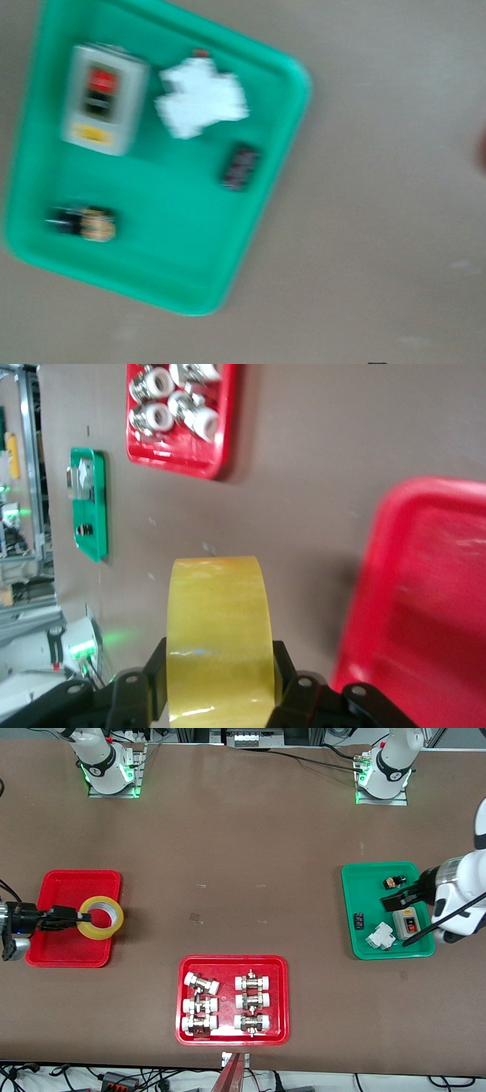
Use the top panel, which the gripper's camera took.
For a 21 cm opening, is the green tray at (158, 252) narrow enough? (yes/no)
no
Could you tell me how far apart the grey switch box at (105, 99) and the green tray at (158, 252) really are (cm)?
approximately 20.2 cm
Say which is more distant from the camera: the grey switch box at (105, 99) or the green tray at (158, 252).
the green tray
